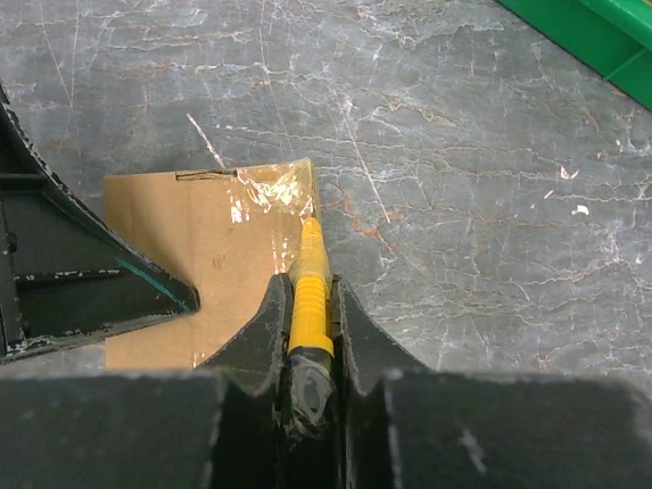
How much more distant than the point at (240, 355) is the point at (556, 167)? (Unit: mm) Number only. 196
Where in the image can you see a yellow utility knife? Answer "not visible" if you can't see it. (312, 286)
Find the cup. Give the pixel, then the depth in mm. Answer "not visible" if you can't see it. not visible
